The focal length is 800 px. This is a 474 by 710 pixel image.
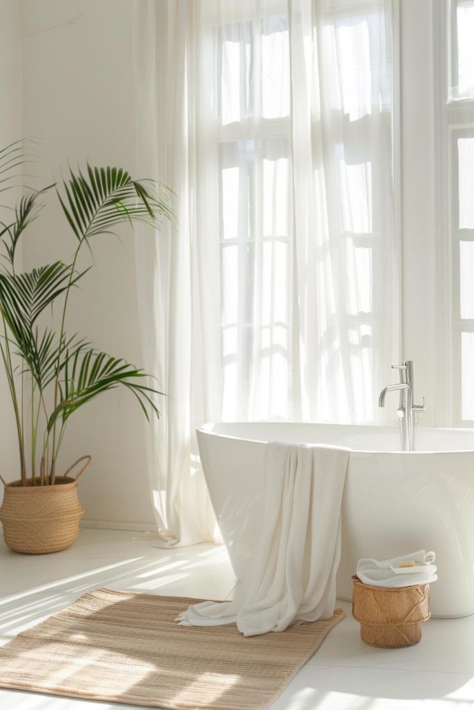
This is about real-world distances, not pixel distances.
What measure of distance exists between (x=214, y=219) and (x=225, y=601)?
173 centimetres

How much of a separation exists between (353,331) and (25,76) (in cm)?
222

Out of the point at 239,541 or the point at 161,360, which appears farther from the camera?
the point at 161,360

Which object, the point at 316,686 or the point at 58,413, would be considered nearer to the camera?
the point at 316,686

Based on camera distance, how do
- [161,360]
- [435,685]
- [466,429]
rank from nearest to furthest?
[435,685], [466,429], [161,360]

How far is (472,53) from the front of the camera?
334 centimetres

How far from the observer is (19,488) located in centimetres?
361

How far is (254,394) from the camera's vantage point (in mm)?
3672

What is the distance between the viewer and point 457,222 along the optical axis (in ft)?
11.2

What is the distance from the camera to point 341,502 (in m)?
2.71

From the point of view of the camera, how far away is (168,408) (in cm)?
373

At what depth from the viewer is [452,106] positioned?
3387 millimetres

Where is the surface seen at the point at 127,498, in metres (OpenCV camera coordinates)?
(-0.56, 0.73, 4.05)

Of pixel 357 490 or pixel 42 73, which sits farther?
pixel 42 73

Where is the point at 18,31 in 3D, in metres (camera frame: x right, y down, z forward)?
(-1.14, -1.69, 4.18)

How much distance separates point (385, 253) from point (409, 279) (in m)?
0.16

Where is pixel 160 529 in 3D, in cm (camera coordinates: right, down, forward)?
(-36, 83, 380)

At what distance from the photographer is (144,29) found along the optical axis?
3.75 m

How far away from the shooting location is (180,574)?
334 centimetres

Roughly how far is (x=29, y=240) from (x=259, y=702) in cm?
282

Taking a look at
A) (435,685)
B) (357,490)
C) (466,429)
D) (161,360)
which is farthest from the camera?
(161,360)

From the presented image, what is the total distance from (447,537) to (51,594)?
4.97ft

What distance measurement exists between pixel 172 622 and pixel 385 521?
31.9 inches
